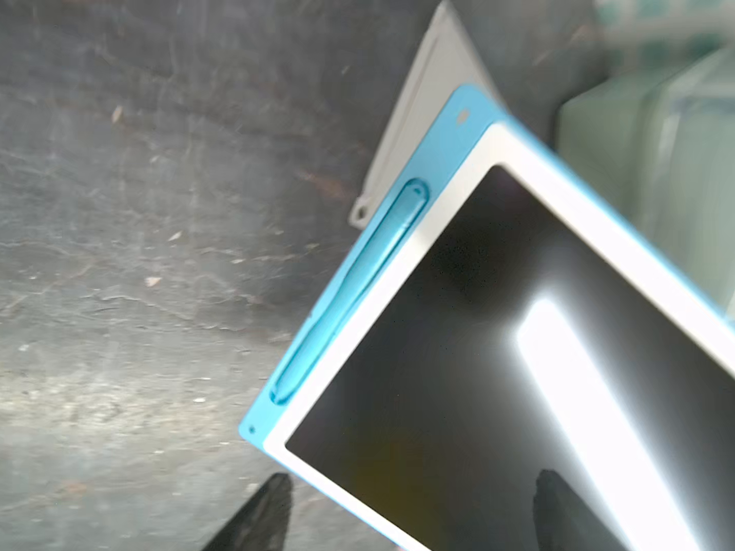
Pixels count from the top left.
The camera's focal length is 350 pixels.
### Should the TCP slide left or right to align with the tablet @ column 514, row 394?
right

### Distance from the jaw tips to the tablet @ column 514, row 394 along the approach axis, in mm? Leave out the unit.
45

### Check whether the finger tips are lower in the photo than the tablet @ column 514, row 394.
yes

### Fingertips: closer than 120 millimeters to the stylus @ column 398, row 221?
yes

